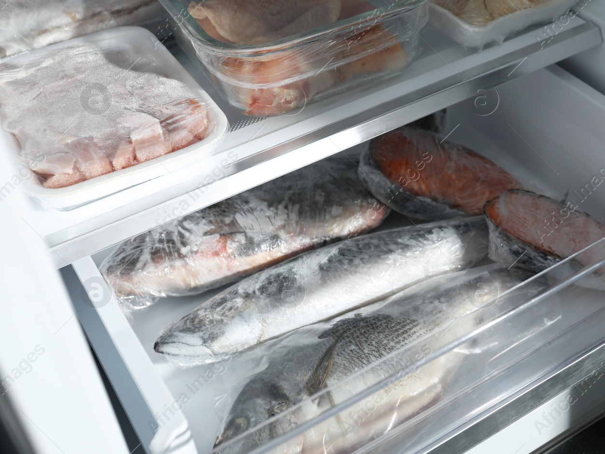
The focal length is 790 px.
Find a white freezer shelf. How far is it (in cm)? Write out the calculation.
Position in the image: (303, 134)
Endpoints: (44, 238), (593, 26)
Apparent size = √((593 − 44)² + (238 − 26)²) = 589 px
Actual size ≈ 45.0 cm
Distance from the camera = focal length × actual size / apparent size = 790 × 45.0 / 589 = 60.4 cm
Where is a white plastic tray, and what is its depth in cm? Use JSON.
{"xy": [510, 19], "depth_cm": 66.9}
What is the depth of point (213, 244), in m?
0.713
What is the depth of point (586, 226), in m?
0.712
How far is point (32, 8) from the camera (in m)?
0.617
